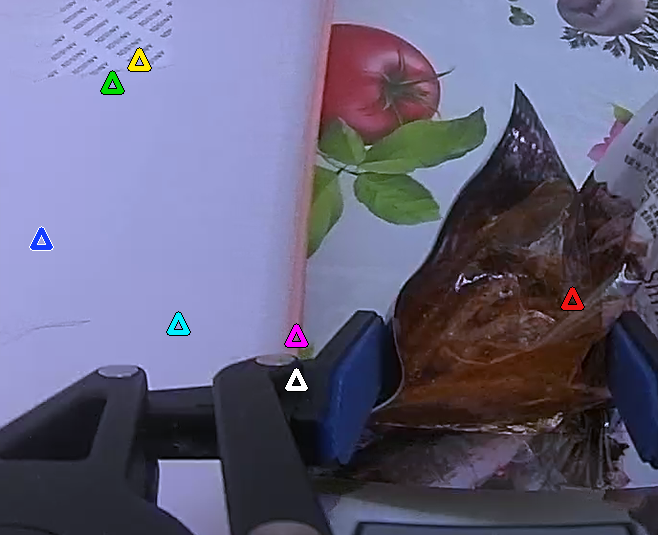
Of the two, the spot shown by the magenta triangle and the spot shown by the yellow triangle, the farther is the spot shown by the yellow triangle.
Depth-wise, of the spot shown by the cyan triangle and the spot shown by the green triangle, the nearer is the spot shown by the cyan triangle.
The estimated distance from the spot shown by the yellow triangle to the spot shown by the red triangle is 191 millimeters.
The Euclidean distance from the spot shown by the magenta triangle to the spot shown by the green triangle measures 126 millimeters.
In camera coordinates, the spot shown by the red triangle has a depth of 146 millimeters.
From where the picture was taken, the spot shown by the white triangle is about 109 millimeters away.
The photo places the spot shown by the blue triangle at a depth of 215 millimeters.
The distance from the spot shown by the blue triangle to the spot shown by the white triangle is 139 millimeters.
